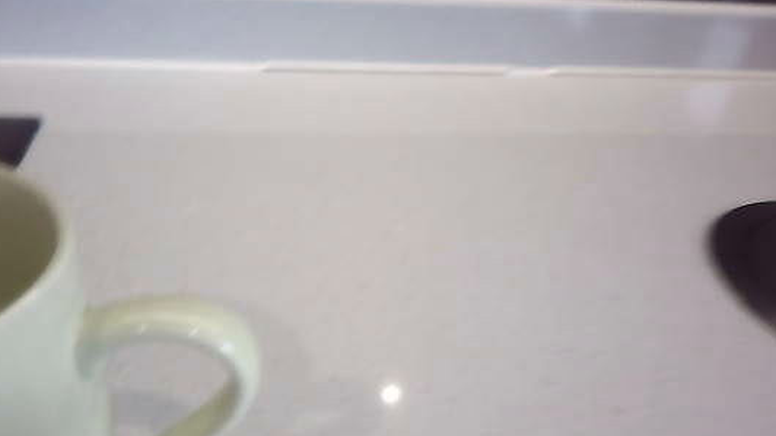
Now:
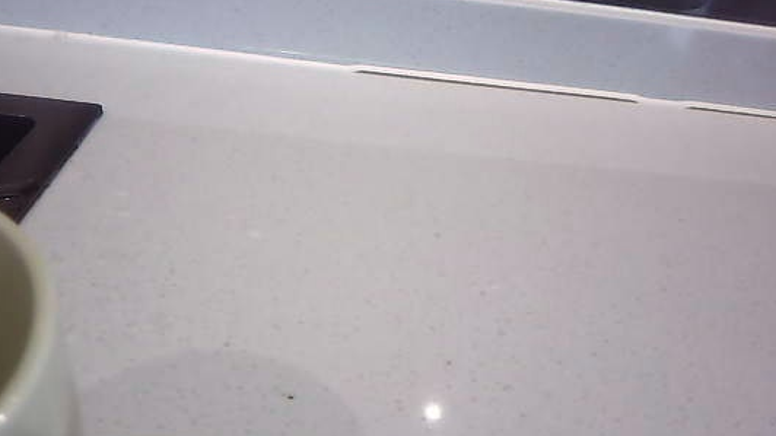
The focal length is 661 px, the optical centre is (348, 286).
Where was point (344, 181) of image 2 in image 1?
[265, 162]
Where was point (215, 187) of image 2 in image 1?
[152, 177]
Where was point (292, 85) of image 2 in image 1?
[209, 87]
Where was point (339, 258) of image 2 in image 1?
[266, 222]
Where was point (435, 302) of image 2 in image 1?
[349, 247]
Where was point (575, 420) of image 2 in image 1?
[464, 317]
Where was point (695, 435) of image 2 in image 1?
[556, 317]
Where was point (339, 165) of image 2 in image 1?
[258, 149]
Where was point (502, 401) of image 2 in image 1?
[407, 311]
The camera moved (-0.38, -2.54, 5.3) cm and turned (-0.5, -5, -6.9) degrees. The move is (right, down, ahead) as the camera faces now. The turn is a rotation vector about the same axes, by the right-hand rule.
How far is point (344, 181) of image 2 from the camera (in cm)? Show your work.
In image 1: (265, 162)
Lens distortion: small
With the camera's turn undone = (265, 162) rotated by (0.5, 5, 6.9) degrees = (339, 151)
Shift in y = 151 - 181 = -30 px
Pixels from centre = 151 - 286 = -135 px
Depth = (focal length × move down - pixels from centre × move ahead) / shift = (661 × (-2.54) - (-135) × 5.3) / (-30) = (-1678.94 - (-715.5)) / (-30) = -963.44 / (-30) = 32.1 cm
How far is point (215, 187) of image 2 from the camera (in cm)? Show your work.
In image 1: (152, 177)
Lens distortion: small
With the camera's turn undone = (152, 177) rotated by (0.5, 5, 6.9) degrees = (227, 154)
Shift in y = 154 - 187 = -33 px
Pixels from centre = 154 - 286 = -132 px
Depth = (focal length × move down - pixels from centre × move ahead) / shift = (661 × (-2.54) - (-132) × 5.3) / (-33) = (-1678.94 - (-699.6)) / (-33) = -979.34 / (-33) = 29.7 cm
